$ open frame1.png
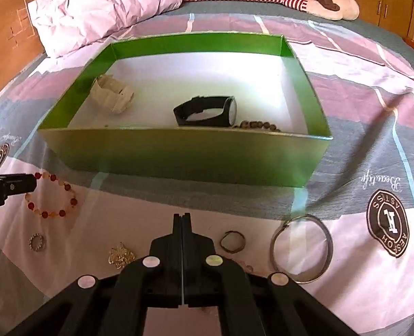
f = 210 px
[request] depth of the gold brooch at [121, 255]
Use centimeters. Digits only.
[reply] 16.1
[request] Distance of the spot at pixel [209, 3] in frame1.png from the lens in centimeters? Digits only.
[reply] 66.1
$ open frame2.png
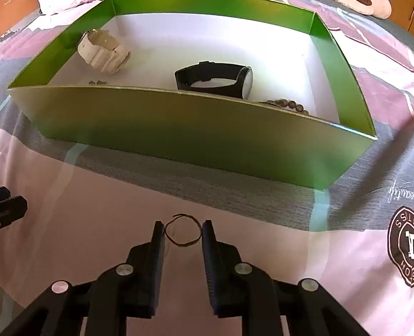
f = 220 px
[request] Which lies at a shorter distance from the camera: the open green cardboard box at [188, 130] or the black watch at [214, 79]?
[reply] open green cardboard box
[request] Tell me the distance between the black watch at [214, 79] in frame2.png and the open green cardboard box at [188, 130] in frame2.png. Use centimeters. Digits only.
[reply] 11.2
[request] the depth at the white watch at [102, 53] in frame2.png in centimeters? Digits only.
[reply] 18.1
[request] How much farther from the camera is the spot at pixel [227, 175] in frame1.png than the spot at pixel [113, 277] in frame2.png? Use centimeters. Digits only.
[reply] 12.3
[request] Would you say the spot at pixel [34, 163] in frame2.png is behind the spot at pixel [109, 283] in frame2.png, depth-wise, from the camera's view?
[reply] yes
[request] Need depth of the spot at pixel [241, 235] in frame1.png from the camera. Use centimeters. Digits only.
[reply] 17.2
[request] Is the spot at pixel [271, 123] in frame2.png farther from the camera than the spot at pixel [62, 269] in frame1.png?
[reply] no
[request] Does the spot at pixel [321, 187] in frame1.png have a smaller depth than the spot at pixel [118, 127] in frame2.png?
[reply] no
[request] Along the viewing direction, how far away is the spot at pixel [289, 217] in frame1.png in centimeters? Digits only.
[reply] 17.8
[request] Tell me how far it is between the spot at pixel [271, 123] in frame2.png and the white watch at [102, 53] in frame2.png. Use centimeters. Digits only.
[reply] 17.9
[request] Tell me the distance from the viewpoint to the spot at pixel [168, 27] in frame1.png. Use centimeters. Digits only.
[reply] 48.4
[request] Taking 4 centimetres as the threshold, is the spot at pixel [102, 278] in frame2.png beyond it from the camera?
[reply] yes
